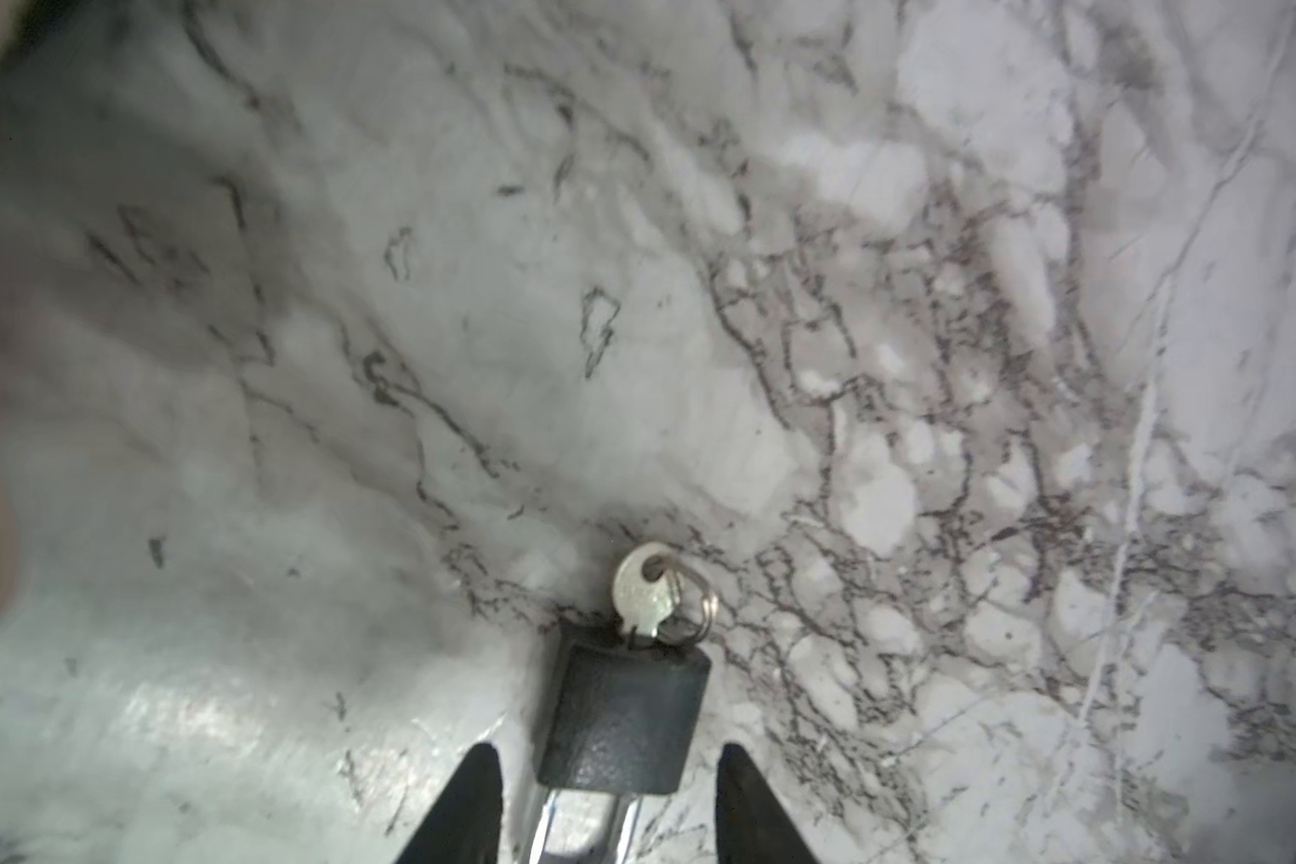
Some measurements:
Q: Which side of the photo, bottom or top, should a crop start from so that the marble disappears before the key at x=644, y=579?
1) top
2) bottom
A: 1
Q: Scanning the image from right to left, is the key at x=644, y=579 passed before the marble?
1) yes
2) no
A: 2
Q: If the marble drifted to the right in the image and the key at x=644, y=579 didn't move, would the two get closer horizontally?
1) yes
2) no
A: 2
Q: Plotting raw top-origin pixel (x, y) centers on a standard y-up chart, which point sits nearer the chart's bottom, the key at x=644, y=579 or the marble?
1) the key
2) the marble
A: 2
